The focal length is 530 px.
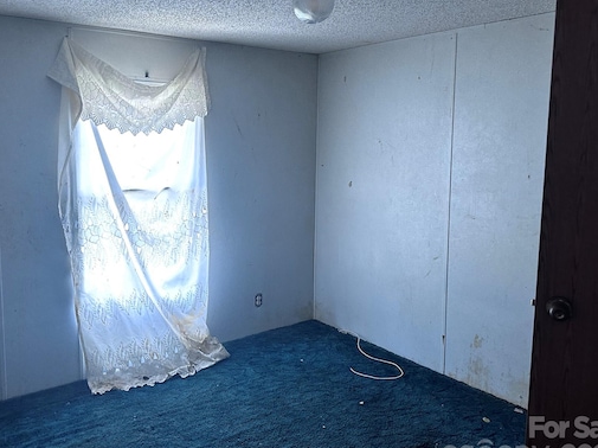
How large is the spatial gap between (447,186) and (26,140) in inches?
99.1

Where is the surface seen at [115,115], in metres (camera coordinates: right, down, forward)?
(-1.10, -0.65, 3.07)

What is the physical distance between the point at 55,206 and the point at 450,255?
95.5 inches

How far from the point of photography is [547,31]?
9.07 ft

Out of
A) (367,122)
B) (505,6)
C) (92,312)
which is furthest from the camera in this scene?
(367,122)

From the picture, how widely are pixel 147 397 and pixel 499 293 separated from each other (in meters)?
2.13

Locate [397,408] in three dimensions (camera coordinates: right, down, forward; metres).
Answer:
(0.55, 1.03, 3.03)

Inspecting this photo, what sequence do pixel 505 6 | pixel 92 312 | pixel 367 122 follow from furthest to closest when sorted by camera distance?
pixel 367 122
pixel 92 312
pixel 505 6

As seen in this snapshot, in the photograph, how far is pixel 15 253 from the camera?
115 inches

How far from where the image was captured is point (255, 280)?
13.3 ft

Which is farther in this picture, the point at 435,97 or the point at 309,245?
the point at 309,245

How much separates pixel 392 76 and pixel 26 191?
2438 mm

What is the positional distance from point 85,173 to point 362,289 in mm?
2120

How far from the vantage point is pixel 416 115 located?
3.48 meters

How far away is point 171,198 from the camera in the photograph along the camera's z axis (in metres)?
3.42

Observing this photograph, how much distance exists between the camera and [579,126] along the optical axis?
4.77ft

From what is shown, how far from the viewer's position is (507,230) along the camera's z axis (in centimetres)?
305

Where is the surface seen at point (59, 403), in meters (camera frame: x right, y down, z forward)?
(-1.36, 1.02, 2.97)

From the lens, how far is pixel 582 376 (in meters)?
1.50

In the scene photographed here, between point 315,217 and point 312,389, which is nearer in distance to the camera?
point 312,389

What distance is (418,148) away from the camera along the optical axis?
349 cm

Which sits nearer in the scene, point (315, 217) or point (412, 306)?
point (412, 306)

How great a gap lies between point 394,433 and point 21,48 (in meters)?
2.88
